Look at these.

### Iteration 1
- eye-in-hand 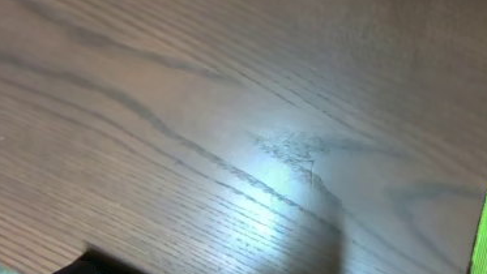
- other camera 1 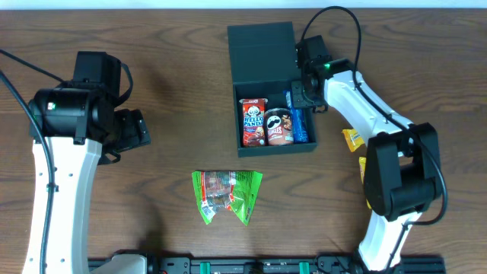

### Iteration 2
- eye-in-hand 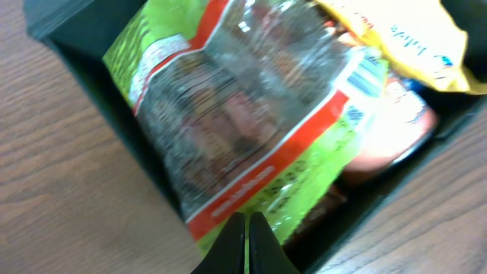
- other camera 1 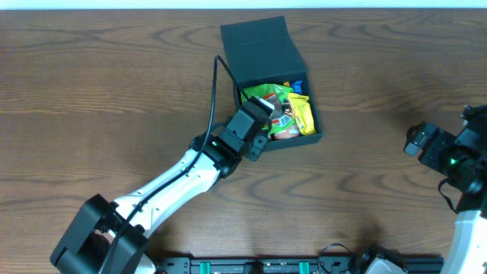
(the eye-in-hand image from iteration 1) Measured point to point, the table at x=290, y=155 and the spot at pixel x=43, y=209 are 24.3 centimeters apart.
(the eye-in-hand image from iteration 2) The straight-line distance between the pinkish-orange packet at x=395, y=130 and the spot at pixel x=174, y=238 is 16.1 centimeters.

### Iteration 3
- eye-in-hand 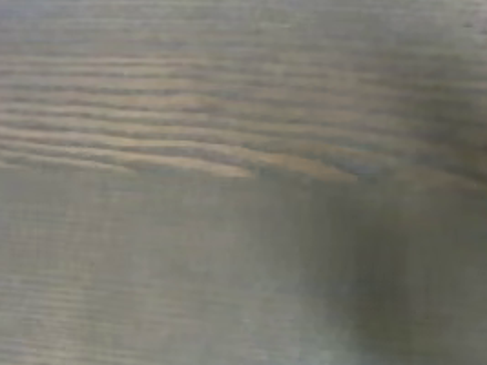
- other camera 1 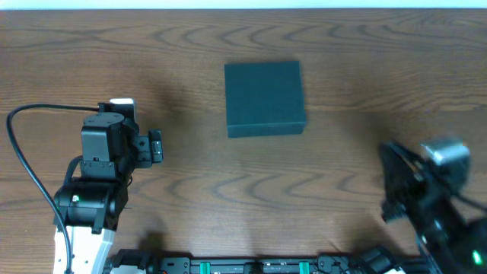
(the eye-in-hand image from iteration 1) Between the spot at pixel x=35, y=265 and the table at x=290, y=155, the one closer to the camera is the table at x=290, y=155.
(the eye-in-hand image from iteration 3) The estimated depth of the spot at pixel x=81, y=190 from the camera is 38.2 centimeters.
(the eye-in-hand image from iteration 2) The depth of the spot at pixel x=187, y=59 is 12.0 centimeters.
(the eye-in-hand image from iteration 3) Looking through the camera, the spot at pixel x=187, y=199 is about 36.0 centimeters away.
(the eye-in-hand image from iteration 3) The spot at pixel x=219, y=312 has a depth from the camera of 32.6 centimeters.
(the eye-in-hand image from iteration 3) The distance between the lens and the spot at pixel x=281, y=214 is 34.0 centimeters.
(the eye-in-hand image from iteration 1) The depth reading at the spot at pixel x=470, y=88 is 29.7 centimeters.
